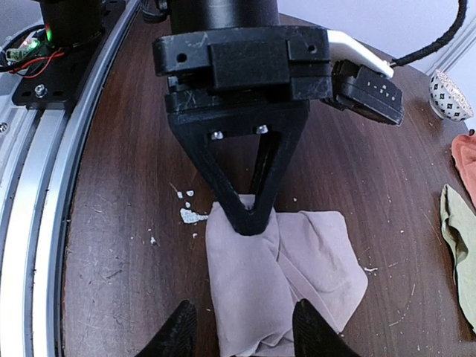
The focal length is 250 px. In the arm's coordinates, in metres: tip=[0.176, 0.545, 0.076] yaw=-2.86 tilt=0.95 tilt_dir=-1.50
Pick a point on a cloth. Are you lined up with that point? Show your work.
Cloth: at (301, 258)
Where the gripper would land, going straight down: (224, 311)
Error right in the image ≈ 0.059 m
Error up in the image ≈ 0.035 m
Image right, in the arm's axes = (cos(yaw), sin(yaw)) = (cos(-2.86), sin(-2.86)) = (-0.961, -0.278)
Image up, in the arm's axes = (-sin(yaw), cos(yaw)) = (0.278, -0.961)
Move = error right × image right + error up × image up = 0.059 × (-0.961, -0.278) + 0.035 × (0.278, -0.961) = (-0.047, -0.050) m
Goal = tip + move = (0.176, 0.545) + (-0.047, -0.050) = (0.129, 0.495) m
Length of the move = √((-0.047)² + (-0.050)²) = 0.069 m
Lined up (within 0.02 m)? 0.069 ≥ 0.02, so no
